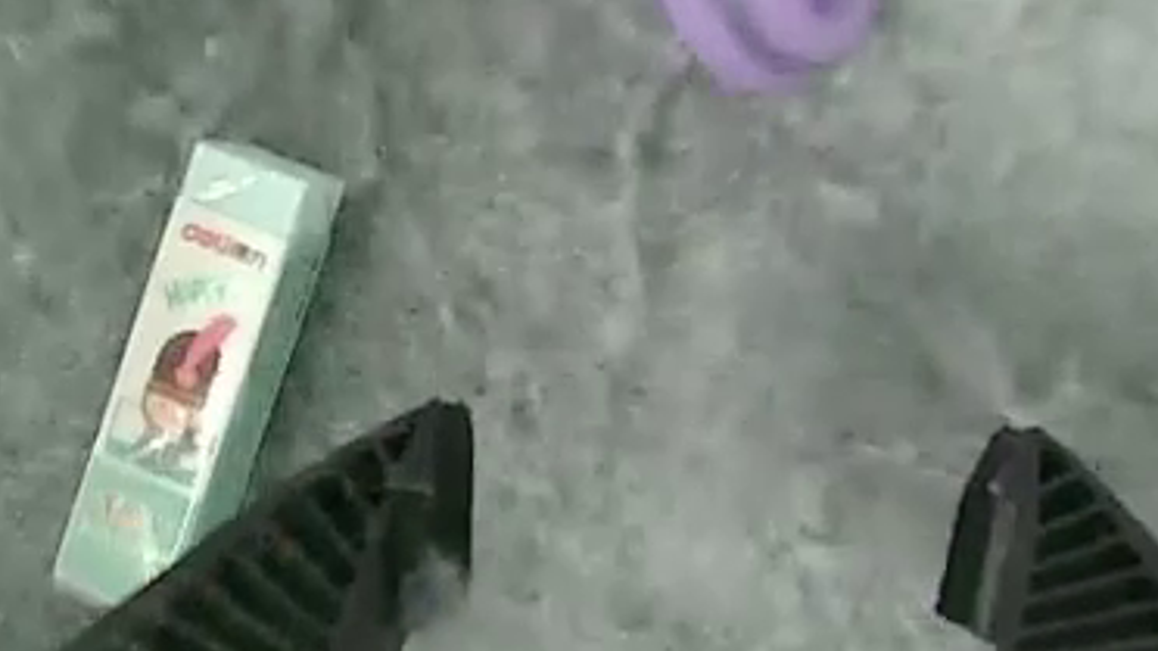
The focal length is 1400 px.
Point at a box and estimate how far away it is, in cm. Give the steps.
Pixel: (247, 235)
Edges: (121, 358), (272, 407)
Size in pixels = √((272 - 121)² + (407 - 358)²) = 159 px
True size ≈ 2.0 cm
Depth = focal length · true size / size in pixels = 1400 · 2.0 / 159 = 17.6 cm
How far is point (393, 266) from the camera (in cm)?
18.8
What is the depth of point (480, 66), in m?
0.19
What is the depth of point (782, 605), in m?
0.18
